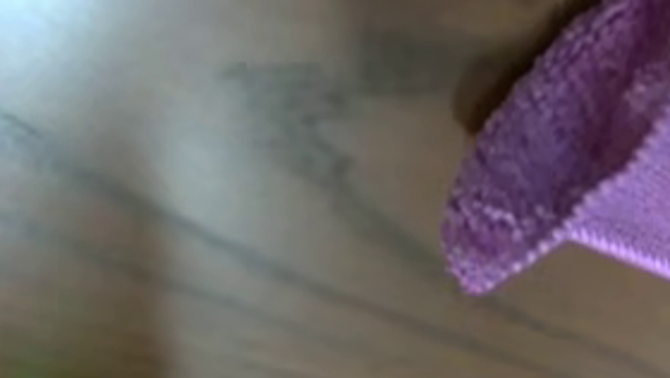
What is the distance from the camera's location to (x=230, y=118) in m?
0.150

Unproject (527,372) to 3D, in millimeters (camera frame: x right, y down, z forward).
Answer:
(51, 48, 201)

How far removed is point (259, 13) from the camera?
138mm

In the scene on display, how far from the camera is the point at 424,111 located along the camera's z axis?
151 mm

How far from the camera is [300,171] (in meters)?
0.158

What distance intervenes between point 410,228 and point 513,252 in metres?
0.043

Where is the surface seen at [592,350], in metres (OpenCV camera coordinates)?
(0.067, 0.042, 0.197)

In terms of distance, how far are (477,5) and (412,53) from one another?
0.015 meters

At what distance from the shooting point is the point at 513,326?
18.9 cm

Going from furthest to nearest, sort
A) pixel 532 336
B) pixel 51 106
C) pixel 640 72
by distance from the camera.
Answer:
pixel 532 336 > pixel 51 106 > pixel 640 72

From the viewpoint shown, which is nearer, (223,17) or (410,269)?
(223,17)

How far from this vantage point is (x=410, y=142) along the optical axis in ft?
0.510

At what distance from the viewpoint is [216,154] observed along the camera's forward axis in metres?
0.155

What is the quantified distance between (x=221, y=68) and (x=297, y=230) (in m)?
0.041

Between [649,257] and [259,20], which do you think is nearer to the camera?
[259,20]

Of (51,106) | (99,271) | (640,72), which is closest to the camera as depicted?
(640,72)

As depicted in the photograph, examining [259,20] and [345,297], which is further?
[345,297]

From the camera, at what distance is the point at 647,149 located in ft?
0.389

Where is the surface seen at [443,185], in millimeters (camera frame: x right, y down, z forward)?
(23, -1, 162)

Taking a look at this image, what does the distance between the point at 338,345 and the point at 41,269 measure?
6.9 cm

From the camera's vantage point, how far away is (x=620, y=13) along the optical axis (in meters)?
0.128

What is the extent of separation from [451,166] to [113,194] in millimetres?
68

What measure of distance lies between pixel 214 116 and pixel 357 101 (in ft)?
0.089
